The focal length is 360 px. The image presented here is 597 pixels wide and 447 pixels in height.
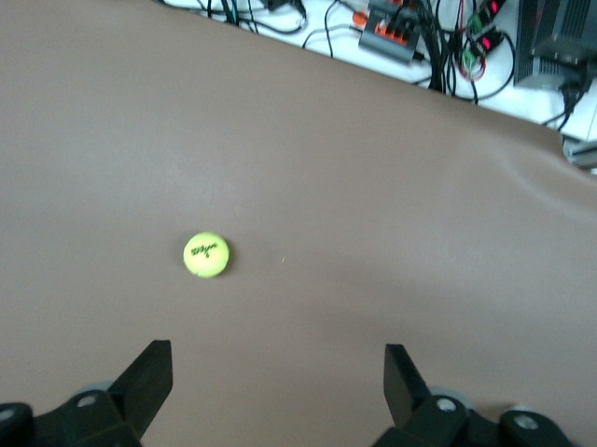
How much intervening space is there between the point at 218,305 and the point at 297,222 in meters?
0.193

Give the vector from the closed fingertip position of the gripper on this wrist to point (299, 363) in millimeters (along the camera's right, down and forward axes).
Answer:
(8, 169, 448)

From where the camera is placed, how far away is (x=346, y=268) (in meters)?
0.616

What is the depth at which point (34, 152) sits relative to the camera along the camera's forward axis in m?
0.588

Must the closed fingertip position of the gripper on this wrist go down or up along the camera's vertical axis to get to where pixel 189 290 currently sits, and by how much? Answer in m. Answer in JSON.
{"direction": "down", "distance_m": 0.043}

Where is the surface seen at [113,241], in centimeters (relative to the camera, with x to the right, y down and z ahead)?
(-31.2, 2.4, 59.6)

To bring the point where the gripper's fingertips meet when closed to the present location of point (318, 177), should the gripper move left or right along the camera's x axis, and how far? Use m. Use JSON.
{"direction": "right", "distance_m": 0.039}

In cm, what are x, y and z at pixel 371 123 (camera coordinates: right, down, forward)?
(12.0, -17.8, 61.6)

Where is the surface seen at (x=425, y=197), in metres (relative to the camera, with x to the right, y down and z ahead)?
(0.214, -0.051, 0.621)

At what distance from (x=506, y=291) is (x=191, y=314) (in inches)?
21.49

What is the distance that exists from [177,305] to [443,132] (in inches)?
21.26

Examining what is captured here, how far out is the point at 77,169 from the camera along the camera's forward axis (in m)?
0.592

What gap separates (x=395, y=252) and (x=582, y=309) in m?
0.354

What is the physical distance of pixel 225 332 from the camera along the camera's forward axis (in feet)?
1.989

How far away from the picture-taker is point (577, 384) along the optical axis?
25.14 inches

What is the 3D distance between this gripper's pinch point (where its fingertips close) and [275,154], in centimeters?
48.2

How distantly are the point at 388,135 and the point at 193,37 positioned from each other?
366 millimetres

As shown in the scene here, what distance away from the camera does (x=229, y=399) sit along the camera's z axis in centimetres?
60.7

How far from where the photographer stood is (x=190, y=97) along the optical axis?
60.0 cm

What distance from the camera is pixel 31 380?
590mm

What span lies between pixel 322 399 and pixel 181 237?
14.39 inches

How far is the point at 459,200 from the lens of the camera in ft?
2.047
